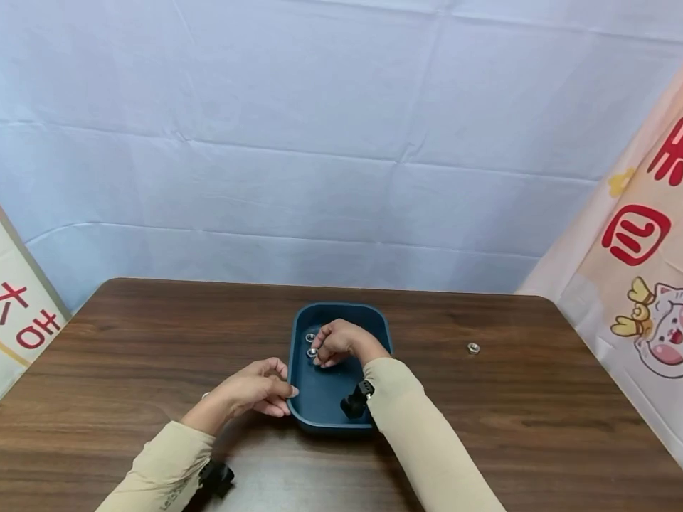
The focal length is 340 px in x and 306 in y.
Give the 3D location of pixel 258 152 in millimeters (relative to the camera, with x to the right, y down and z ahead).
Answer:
(-136, -187, 548)

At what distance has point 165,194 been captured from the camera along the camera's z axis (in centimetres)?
60.8

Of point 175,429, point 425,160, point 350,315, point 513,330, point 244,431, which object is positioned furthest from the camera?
point 513,330

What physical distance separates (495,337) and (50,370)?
80.5 cm

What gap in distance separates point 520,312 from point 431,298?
19.1cm

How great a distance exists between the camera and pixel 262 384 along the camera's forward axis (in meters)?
0.447

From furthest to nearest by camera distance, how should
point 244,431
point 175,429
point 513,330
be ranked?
point 513,330 > point 244,431 > point 175,429

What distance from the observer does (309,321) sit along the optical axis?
62.4 cm

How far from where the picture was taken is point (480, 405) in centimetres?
55.5

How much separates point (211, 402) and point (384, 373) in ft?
0.717

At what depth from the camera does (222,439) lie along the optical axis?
1.601ft

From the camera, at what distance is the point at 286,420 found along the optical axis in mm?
515

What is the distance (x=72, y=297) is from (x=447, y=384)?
787 mm

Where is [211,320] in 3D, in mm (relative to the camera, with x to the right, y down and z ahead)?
(-264, 145, 680)

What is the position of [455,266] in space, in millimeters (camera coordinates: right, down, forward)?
(242, 26, 734)

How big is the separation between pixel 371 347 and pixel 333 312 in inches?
6.07

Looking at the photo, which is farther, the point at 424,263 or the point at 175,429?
the point at 424,263

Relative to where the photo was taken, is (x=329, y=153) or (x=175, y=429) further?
(x=329, y=153)

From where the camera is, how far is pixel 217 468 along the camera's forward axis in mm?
434

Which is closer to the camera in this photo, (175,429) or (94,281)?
(175,429)

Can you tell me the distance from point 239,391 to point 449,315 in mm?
475

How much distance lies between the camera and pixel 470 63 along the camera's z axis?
46.4cm

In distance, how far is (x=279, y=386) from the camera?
461 mm
